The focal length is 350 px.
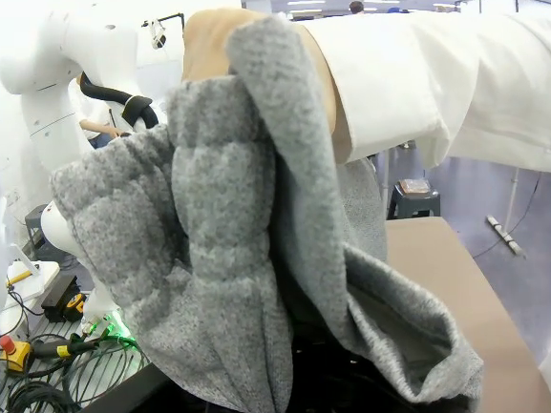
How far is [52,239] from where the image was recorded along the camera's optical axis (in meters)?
0.566

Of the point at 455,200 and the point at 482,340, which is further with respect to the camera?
the point at 455,200

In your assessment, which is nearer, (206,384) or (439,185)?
(206,384)

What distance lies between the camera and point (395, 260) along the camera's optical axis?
2.373 feet

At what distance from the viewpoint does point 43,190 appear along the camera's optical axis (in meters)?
2.900

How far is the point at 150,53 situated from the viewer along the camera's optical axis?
236.2cm

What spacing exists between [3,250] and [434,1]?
583.2 centimetres

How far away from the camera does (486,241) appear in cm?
208.8

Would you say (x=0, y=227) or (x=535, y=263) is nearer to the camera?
(x=0, y=227)

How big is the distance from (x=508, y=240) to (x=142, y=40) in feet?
9.987

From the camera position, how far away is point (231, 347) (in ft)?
0.229

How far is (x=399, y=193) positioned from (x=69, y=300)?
1801 mm

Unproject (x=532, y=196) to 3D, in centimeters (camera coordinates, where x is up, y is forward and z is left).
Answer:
(10.0, 252.0, -232.0)

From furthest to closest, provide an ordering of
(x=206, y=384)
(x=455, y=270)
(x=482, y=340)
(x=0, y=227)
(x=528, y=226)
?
1. (x=528, y=226)
2. (x=0, y=227)
3. (x=455, y=270)
4. (x=482, y=340)
5. (x=206, y=384)

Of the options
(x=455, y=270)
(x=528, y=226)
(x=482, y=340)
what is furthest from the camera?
(x=528, y=226)

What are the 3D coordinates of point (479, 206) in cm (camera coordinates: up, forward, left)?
(0.3, 251.5, -168.5)

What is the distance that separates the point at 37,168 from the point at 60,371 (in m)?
2.945

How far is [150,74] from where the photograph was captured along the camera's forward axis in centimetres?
244.5

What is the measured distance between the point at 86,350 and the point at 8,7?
324.2cm

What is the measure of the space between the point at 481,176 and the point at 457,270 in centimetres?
288.6

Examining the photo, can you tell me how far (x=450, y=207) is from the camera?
256.4 centimetres

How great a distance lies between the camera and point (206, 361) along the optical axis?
2.93 inches

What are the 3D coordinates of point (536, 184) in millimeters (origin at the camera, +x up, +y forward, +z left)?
(215, 2634, -2484)
